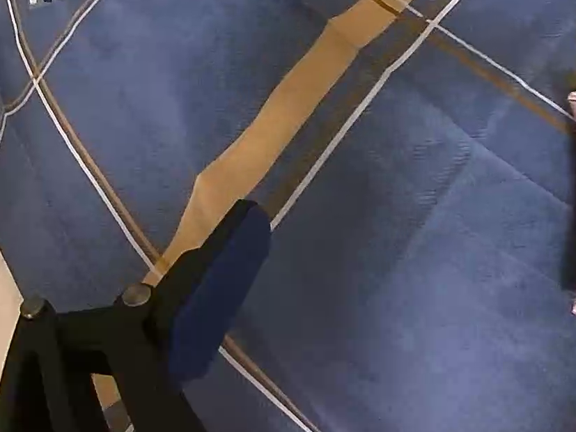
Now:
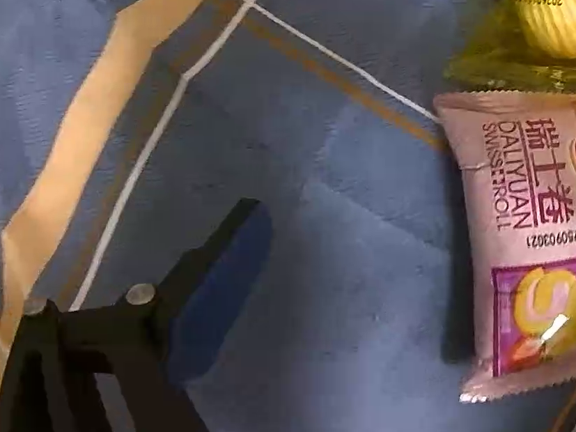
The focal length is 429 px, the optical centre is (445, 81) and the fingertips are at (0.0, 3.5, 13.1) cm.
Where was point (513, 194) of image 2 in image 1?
out of view
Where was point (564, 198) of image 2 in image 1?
out of view
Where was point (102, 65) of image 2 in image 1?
[311, 56]
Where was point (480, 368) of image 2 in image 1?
out of view
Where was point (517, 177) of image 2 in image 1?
out of view
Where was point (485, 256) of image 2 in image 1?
out of view
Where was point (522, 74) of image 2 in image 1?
out of view
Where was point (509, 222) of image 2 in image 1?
out of view
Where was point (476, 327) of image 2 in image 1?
out of view
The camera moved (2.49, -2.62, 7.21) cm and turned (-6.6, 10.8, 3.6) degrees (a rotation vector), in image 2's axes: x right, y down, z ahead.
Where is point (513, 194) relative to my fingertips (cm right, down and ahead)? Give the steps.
In image 1: out of view, so can't triangulate
Depth by eye ≈ 12.3 cm
Right of the camera = (x - centre x) × depth / focal length = (513 - 445) × 12.3 / 429 = 1.9 cm
Down from the camera = (y - centre y) × depth / focal length = (194 - 81) × 12.3 / 429 = 3.2 cm
From the fingertips = (right, down, depth) - fingertips = (1.9, 3.2, 12.3) - (0.0, 3.5, 13.1) = (1.9, -0.3, -0.8) cm
If I closed now, would that point be between the fingertips? maybe
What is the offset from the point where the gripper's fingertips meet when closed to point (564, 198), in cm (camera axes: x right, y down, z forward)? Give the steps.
In image 1: out of view, so can't triangulate
Depth by eye ≈ 12.0 cm
Right of the camera ≈ 3.5 cm
Down from the camera ≈ 3.5 cm
From the fingertips = (right, down, depth) - fingertips = (3.5, 3.5, 12.0) - (0.0, 3.5, 13.1) = (3.5, 0.0, -1.1) cm
If I closed now, would that point be between the fingertips? maybe
